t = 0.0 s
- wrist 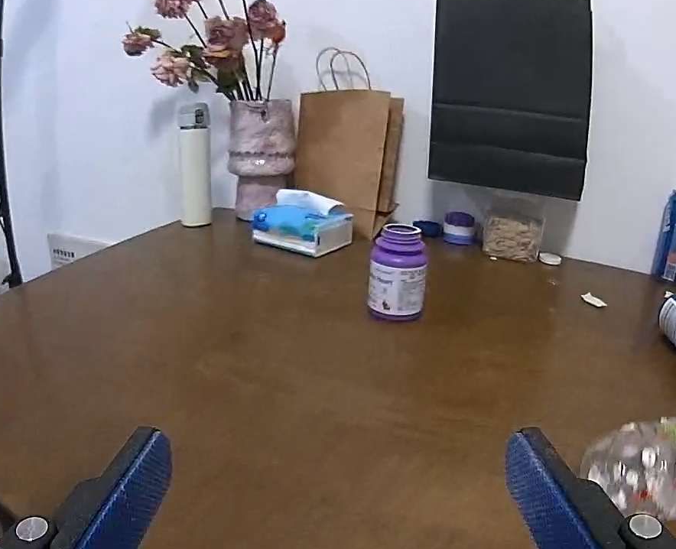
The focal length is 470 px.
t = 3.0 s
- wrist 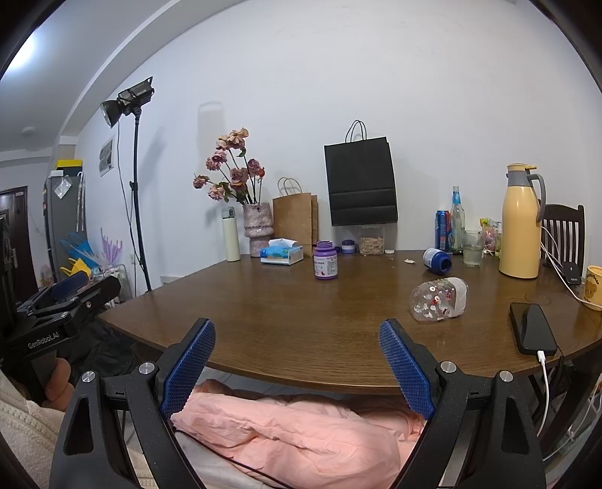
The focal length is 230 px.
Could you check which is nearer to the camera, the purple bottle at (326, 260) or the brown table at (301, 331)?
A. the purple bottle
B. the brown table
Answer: B. the brown table
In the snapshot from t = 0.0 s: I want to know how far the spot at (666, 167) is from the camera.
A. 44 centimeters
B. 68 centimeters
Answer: B. 68 centimeters
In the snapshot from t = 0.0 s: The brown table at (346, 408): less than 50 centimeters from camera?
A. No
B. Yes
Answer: B. Yes
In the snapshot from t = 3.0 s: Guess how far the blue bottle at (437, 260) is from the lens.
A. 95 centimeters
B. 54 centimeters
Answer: B. 54 centimeters
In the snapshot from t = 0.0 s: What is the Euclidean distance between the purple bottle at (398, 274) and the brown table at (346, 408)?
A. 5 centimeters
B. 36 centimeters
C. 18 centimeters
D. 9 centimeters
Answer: C. 18 centimeters
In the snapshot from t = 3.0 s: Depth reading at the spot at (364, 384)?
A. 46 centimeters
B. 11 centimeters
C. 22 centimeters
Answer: C. 22 centimeters
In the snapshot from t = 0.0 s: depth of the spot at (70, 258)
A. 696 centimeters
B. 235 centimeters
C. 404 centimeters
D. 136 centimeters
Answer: D. 136 centimeters
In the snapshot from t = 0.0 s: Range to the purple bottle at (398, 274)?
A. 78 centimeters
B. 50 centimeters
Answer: B. 50 centimeters
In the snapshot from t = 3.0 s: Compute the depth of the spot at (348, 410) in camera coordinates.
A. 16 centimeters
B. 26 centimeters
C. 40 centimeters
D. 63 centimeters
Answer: B. 26 centimeters
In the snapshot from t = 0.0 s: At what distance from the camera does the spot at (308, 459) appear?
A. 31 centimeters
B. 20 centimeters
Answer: A. 31 centimeters
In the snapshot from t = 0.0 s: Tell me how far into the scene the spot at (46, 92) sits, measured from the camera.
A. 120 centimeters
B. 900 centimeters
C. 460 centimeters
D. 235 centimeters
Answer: A. 120 centimeters
